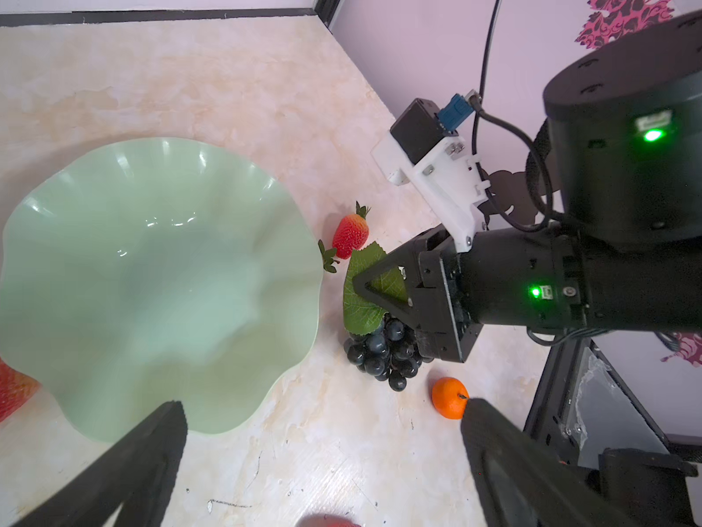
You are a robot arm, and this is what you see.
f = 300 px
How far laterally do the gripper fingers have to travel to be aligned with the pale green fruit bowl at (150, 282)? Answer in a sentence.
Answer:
The TCP must translate sideways to align with the pale green fruit bowl at (150, 282), by 15.3 centimetres to the left.
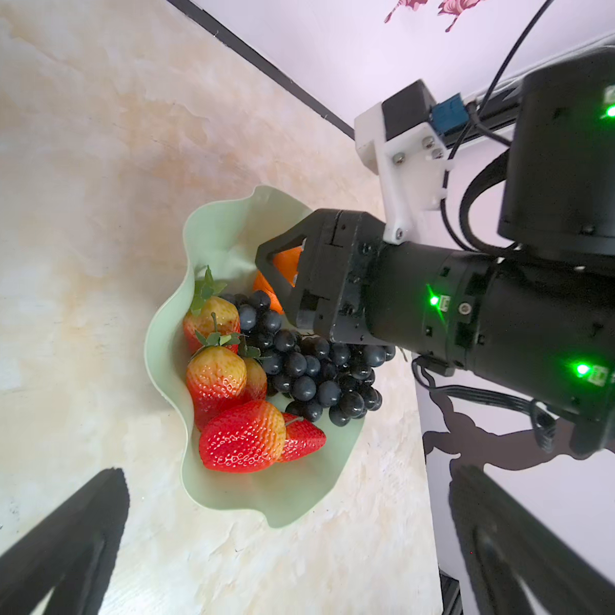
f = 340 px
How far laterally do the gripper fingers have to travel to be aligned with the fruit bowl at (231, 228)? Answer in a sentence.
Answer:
The TCP must translate sideways to align with the fruit bowl at (231, 228), by 3.8 centimetres to the left.
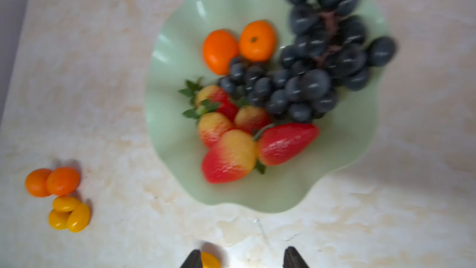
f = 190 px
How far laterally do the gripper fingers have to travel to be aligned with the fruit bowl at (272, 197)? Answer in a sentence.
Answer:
The TCP must translate sideways to align with the fruit bowl at (272, 197), by 2.6 centimetres to the right.
